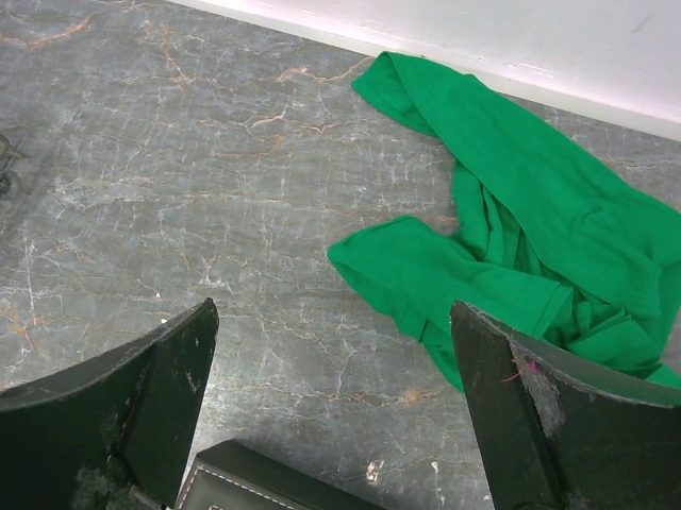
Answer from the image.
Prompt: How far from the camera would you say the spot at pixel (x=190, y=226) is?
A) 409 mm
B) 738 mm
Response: A

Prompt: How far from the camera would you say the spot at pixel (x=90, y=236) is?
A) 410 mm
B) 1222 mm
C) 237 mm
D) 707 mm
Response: A

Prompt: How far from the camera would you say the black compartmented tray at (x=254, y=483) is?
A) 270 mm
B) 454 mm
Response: A

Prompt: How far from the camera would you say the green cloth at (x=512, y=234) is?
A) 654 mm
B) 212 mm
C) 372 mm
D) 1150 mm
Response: C

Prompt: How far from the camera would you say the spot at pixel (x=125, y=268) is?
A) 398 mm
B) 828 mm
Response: A

